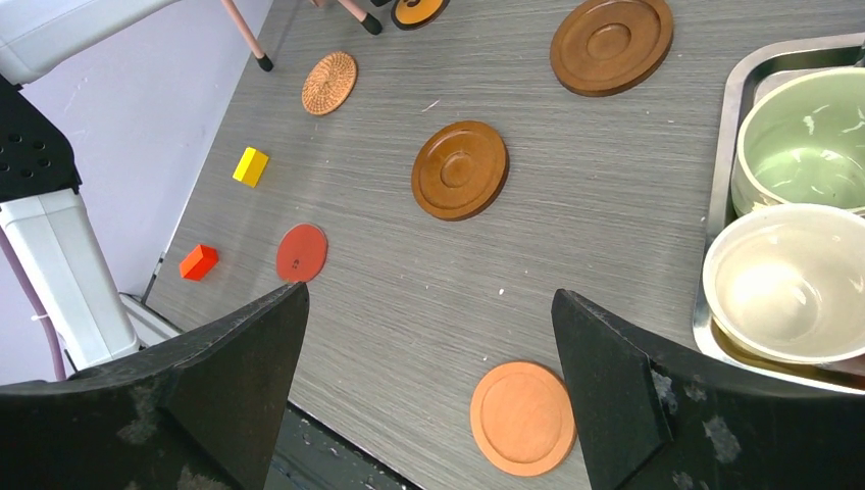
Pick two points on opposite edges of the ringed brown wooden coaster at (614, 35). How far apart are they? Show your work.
Real size ≈ 10.8 cm
Opposite edges: (551, 47), (669, 47)
Apparent size = 669 - 551 = 118 px
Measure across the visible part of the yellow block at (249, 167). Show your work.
Real size ≈ 5.0 cm
Opposite edges: (243, 182), (258, 150)
Apparent size = √((258 - 243)² + (182 - 150)²) = 35 px
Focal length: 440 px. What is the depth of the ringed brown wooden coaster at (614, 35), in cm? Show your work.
Distance from the camera = focal length × real size / apparent size = 440 × 10.8 / 118 = 40.3 cm
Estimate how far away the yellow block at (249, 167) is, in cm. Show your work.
Distance from the camera = focal length × real size / apparent size = 440 × 5.0 / 35 = 62.9 cm
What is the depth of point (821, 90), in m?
0.252
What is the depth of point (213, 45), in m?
0.773
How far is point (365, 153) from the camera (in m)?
0.548
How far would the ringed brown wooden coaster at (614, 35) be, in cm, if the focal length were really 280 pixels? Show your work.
Distance from the camera = focal length × real size / apparent size = 280 × 10.8 / 118 = 25.6 cm
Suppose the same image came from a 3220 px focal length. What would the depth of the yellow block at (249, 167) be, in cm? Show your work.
Distance from the camera = focal length × real size / apparent size = 3220 × 5.0 / 35 = 460.0 cm
